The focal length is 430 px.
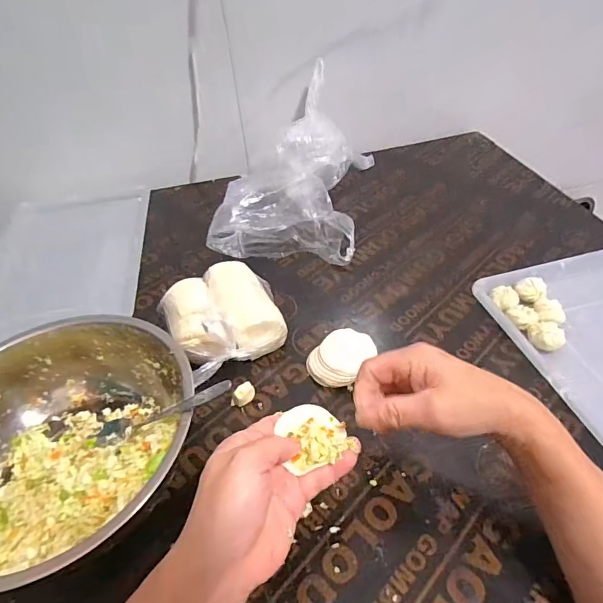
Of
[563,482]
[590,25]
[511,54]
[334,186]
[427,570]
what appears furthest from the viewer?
[511,54]

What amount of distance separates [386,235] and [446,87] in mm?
1788

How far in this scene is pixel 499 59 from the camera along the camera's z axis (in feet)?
6.103

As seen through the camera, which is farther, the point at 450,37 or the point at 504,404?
the point at 450,37

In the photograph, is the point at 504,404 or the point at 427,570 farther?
the point at 427,570

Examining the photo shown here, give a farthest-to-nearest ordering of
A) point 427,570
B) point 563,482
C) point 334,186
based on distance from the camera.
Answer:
point 334,186 → point 427,570 → point 563,482

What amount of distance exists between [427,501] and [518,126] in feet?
6.931

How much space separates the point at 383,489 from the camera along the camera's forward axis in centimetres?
39.5

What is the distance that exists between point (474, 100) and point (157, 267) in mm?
1979

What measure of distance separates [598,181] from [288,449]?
2.049 m

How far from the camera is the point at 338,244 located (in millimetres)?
645

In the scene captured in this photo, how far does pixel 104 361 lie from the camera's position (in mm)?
482

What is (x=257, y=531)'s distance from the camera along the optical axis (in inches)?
10.57

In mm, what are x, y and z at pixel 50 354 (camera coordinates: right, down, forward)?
(-270, 57, 465)

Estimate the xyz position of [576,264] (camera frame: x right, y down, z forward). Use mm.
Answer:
(359, -49, 566)

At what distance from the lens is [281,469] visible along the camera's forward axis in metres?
0.331

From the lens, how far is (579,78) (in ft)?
5.511

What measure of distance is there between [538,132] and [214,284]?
2.004 meters

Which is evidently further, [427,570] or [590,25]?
[590,25]

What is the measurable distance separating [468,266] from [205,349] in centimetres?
38.2

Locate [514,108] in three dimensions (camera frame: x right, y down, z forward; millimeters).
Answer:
(978, -885, 1983)

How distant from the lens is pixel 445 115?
2160 mm

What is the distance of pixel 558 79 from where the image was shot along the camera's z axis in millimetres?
1742
